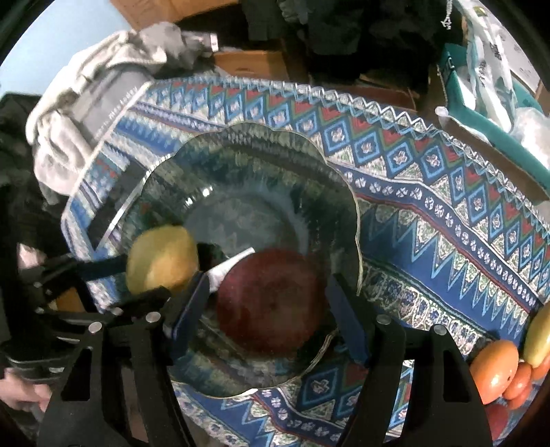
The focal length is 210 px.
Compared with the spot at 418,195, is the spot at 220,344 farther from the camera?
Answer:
yes
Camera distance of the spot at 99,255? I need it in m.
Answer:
Maybe 0.255 m.
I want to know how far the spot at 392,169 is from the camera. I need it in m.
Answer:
Maybe 0.168 m.
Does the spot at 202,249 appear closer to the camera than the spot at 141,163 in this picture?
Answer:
yes
